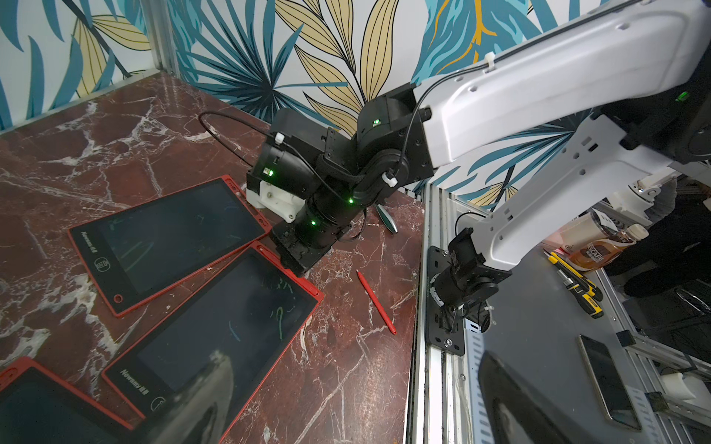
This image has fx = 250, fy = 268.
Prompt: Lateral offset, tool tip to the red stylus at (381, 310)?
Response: 1.8 inches to the right

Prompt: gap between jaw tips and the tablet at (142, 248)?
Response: approx. 15.5 inches

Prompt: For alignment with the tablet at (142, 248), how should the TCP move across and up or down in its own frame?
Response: 11.8 inches to the left, 4.1 inches down

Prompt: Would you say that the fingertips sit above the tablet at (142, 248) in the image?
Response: no

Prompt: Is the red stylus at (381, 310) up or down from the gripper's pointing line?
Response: down

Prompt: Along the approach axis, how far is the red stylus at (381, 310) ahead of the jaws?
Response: approx. 9.8 inches

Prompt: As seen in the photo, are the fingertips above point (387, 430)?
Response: yes

